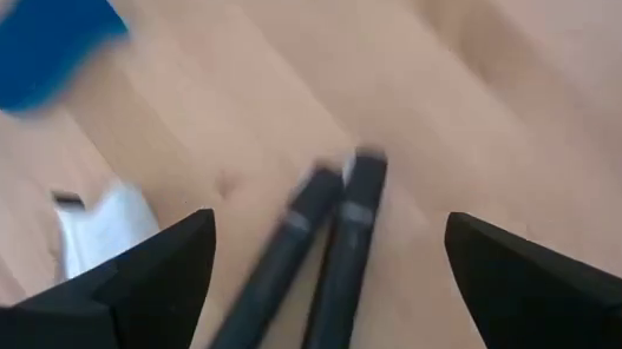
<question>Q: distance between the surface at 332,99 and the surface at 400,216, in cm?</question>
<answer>That's roughly 9.2 cm.</answer>
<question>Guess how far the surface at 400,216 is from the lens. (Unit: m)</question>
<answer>I'd say 0.254 m.</answer>
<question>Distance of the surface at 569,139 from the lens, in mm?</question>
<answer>Roughly 259 mm from the viewpoint.</answer>
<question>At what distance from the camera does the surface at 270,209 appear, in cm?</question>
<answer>About 25.5 cm from the camera.</answer>
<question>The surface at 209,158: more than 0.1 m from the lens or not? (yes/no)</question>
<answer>Yes</answer>
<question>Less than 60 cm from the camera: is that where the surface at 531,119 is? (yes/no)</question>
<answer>Yes</answer>
